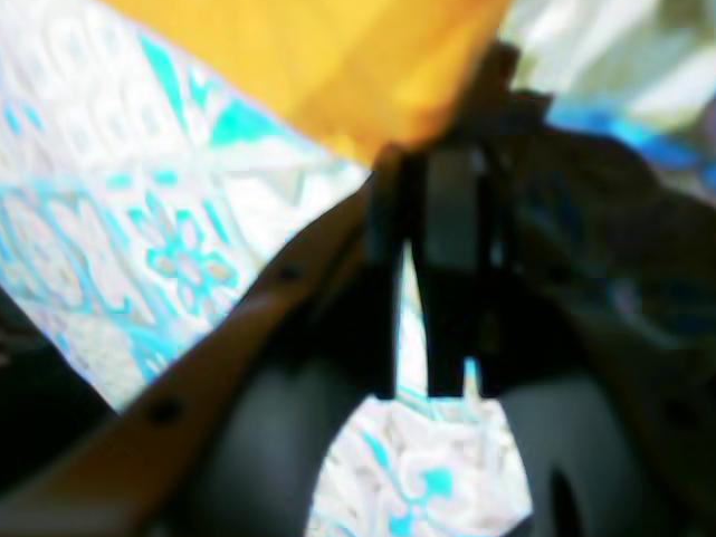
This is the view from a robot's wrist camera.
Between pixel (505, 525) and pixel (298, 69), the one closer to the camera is pixel (298, 69).
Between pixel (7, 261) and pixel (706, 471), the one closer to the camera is pixel (706, 471).
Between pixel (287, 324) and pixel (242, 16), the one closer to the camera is pixel (287, 324).
